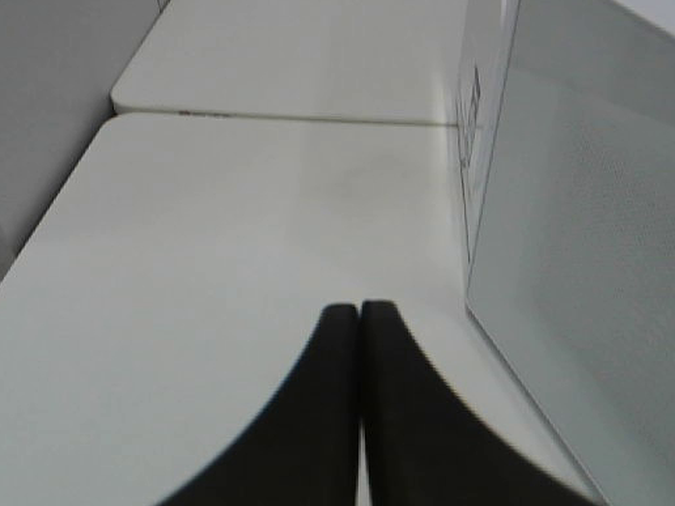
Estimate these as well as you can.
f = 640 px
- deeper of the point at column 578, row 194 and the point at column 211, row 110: the point at column 211, row 110
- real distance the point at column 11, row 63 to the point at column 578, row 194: 17 in
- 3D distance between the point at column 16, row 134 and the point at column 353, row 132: 11 in
